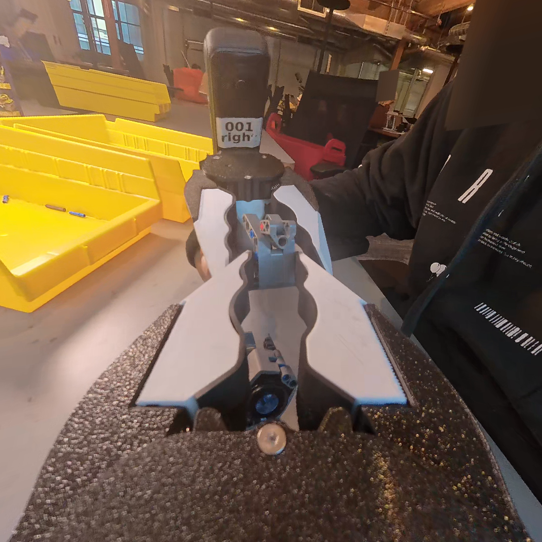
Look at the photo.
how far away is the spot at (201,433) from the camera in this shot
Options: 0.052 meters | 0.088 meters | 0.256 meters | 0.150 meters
0.052 meters
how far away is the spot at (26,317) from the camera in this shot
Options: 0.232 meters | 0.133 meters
0.232 meters
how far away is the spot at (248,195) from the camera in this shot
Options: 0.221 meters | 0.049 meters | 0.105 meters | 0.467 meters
0.221 meters
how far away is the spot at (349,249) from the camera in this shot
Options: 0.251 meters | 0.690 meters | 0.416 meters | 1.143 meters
0.416 meters
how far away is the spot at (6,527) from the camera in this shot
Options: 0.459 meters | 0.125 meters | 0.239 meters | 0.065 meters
0.125 meters
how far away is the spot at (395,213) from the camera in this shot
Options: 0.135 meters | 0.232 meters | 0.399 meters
0.399 meters
